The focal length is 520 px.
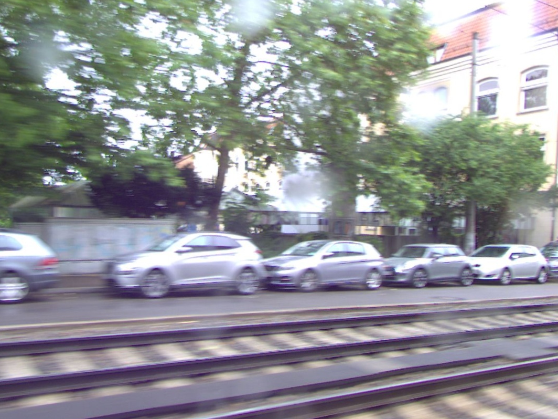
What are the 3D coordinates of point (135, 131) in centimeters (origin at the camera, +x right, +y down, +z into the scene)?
(-409, -213, 1438)

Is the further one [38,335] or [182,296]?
[182,296]

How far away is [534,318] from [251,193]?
9.76 metres

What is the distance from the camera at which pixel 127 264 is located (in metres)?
11.4

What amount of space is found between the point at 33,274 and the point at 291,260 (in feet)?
23.0

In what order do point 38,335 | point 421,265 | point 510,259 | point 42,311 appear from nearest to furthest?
point 38,335, point 42,311, point 421,265, point 510,259

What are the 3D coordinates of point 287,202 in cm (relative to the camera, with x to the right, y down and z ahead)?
(36, -35, 2961)

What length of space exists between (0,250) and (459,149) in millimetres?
20068

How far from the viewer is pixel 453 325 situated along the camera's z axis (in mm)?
9757

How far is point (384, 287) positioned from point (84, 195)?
11639 mm

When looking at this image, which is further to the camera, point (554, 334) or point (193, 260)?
point (193, 260)

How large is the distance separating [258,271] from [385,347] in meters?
6.76

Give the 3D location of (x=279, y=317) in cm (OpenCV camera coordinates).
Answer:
(0, 165, 816)

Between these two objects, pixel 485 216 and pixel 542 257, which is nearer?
pixel 542 257

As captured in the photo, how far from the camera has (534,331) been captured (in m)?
9.31

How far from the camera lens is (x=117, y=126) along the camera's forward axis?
12.4 m

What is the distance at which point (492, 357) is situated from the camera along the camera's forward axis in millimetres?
6963

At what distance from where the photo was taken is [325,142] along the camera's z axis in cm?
2275

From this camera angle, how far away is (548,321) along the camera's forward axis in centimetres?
999

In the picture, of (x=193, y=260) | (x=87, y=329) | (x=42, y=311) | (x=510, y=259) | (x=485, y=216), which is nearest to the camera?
(x=87, y=329)

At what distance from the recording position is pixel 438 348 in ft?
22.6

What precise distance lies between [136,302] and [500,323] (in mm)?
7165

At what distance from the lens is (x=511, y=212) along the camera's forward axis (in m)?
28.4
